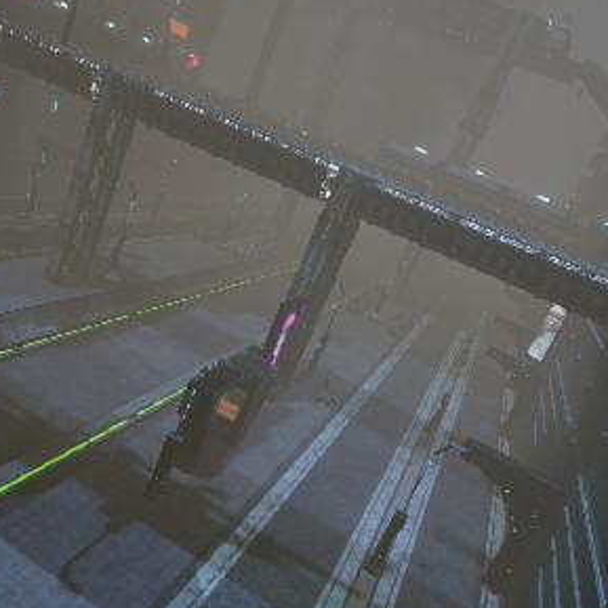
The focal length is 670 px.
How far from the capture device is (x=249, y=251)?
61.1 meters

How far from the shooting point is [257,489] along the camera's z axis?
2596cm

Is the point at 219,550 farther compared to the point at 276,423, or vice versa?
the point at 276,423

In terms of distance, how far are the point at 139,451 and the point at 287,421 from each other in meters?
9.30

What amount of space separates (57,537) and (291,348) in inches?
633

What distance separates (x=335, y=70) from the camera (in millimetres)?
75354

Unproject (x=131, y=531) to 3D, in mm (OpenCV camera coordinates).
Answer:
(-5503, 7145, 20652)

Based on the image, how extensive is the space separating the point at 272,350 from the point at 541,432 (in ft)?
48.0

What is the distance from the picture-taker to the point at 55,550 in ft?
60.9

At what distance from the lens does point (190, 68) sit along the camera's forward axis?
244 ft

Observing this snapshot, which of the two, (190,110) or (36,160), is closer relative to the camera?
(190,110)

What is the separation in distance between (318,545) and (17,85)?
38.1 metres

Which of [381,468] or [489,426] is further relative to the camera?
[489,426]

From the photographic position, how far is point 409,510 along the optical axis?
29.5 m

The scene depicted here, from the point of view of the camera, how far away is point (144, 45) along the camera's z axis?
5821cm

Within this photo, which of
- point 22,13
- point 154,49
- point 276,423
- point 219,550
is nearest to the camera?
point 219,550

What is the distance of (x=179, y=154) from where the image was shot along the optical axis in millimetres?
70852

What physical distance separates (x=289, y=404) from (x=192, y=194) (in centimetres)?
4901

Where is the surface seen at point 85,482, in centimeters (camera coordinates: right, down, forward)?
(-741, 599, 2188)

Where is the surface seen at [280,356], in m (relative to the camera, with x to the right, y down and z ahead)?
(-1.21, 2.42, 30.87)

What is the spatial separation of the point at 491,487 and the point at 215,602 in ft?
65.5

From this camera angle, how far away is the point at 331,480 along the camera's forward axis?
29000 mm

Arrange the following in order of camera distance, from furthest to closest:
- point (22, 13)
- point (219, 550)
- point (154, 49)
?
point (154, 49)
point (22, 13)
point (219, 550)
